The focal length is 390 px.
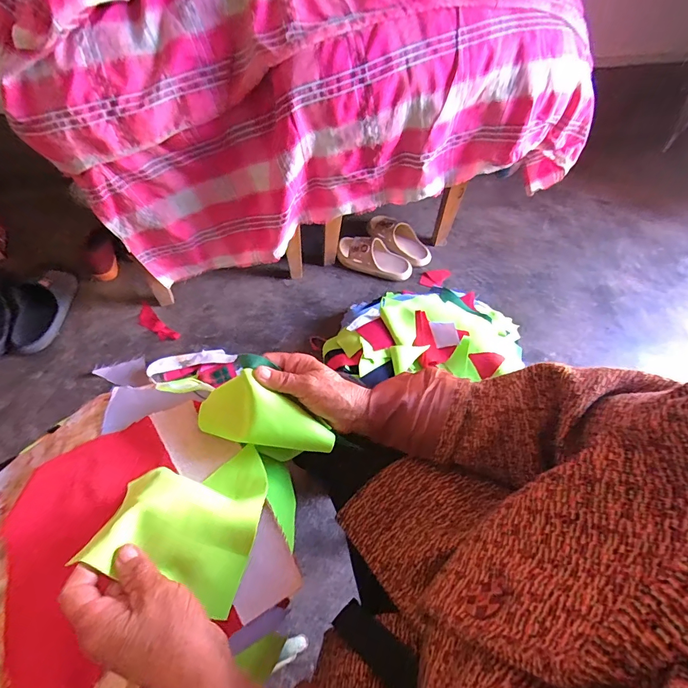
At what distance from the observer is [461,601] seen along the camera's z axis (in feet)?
0.85

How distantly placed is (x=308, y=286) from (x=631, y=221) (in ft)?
3.72

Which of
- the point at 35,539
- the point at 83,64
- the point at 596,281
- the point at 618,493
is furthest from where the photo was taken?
the point at 596,281

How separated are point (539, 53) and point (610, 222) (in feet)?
2.77

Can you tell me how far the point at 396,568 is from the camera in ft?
1.25

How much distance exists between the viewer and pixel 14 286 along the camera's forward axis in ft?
3.10

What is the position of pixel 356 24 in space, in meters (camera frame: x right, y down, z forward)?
(0.018, -0.484, 0.597)

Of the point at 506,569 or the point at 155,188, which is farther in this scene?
the point at 155,188

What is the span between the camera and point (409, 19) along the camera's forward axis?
61.8 cm

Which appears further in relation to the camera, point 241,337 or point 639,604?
point 241,337

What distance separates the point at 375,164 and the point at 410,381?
0.50 m

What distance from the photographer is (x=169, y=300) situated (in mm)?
1012

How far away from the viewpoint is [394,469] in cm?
40.7

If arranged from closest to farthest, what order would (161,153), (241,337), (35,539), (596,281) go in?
(35,539)
(161,153)
(241,337)
(596,281)

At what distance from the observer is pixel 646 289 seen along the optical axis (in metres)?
1.14

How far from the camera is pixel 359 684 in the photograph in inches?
13.06

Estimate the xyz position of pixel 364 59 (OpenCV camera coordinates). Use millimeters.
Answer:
(32, -446, 619)

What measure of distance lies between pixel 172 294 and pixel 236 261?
225 mm

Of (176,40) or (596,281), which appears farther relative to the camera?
(596,281)

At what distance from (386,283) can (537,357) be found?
1.437ft

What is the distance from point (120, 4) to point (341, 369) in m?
0.69

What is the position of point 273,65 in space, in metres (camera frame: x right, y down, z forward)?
(-0.109, -0.431, 0.610)

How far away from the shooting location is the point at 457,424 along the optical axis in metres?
0.38
